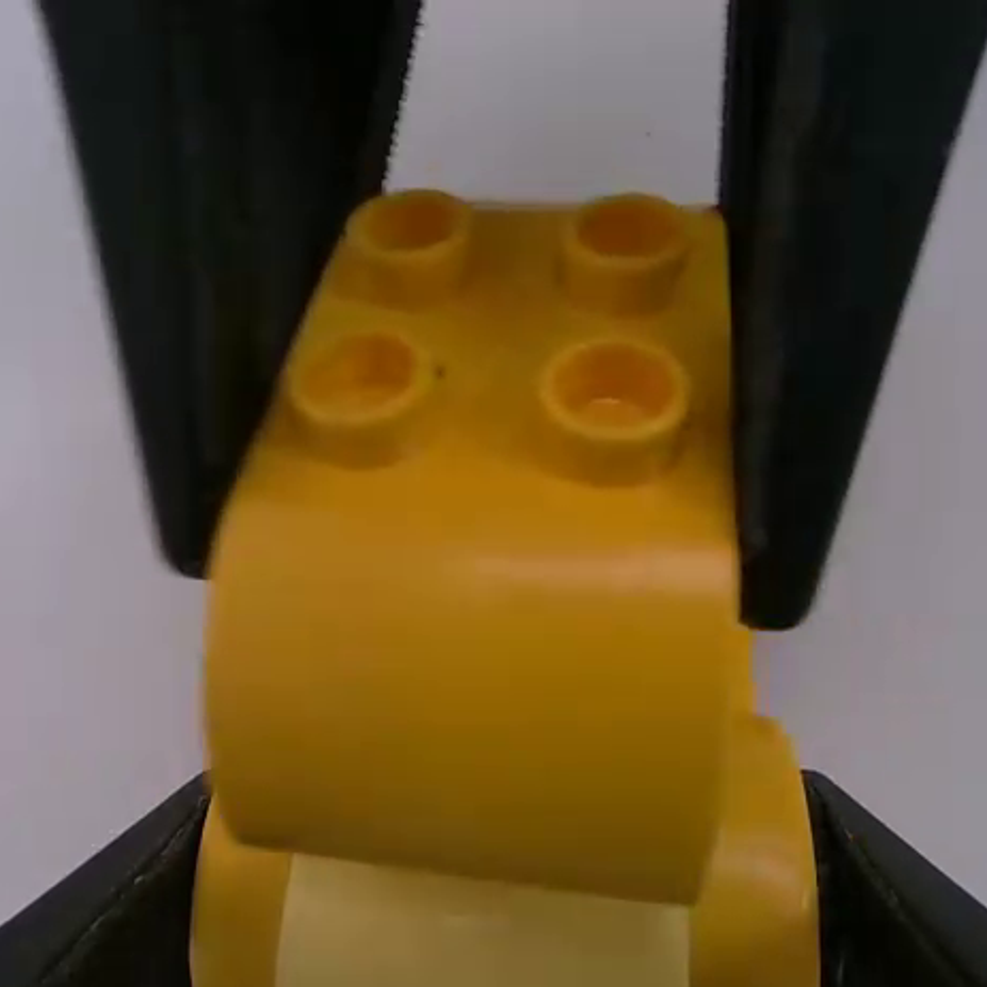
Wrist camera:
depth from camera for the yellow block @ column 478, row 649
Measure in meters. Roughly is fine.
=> 0.05 m.
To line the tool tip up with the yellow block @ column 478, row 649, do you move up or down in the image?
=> Up.
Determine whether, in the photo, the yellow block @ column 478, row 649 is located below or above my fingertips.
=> Above.
